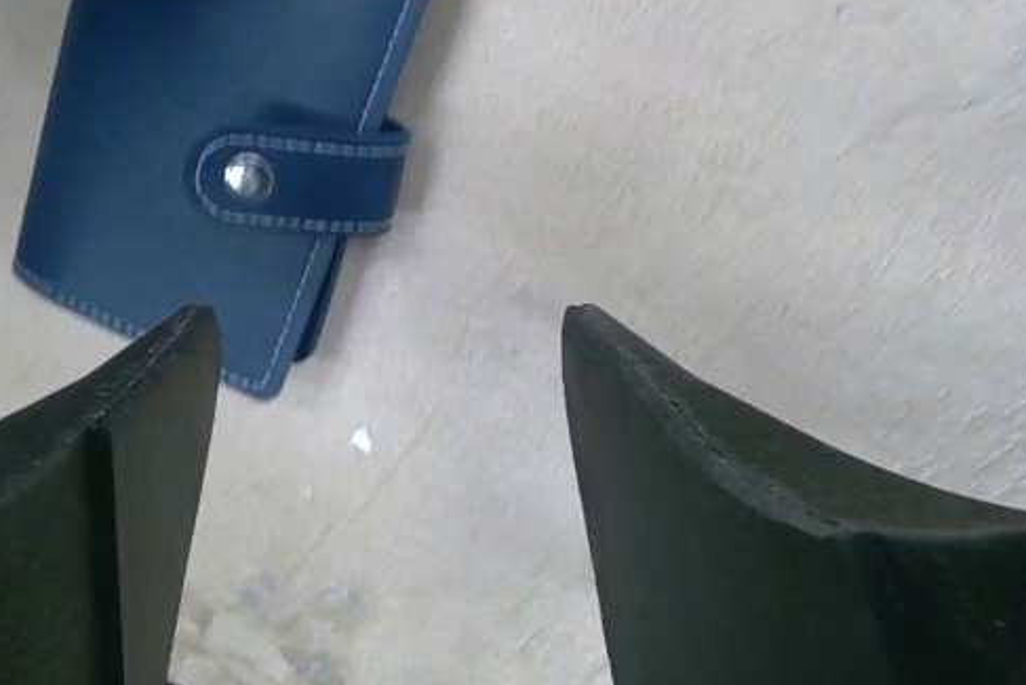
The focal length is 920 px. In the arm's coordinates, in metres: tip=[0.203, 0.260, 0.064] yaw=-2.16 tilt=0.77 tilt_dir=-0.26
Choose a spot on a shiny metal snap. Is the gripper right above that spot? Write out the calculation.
Shiny metal snap: at (247, 171)
Spot straight below the gripper: (467, 256)
Gap right in the image ≈ -0.039 m
Gap up in the image ≈ 0.020 m
Image right, in the arm's axes = (cos(yaw), sin(yaw)) = (cos(-2.16), sin(-2.16)) = (-0.556, -0.831)
Image up, in the arm's axes = (-sin(yaw), cos(yaw)) = (0.831, -0.556)
Move = gap right × image right + gap up × image up = -0.039 × (-0.556, -0.831) + 0.020 × (0.831, -0.556) = (0.038, 0.021) m
New position = tip + move = (0.203, 0.260) + (0.038, 0.021) = (0.241, 0.281) m
Length of the move = √(0.038² + 0.021²) = 0.043 m
Lined up (within 0.02 m)? 0.043 ≥ 0.02, so no
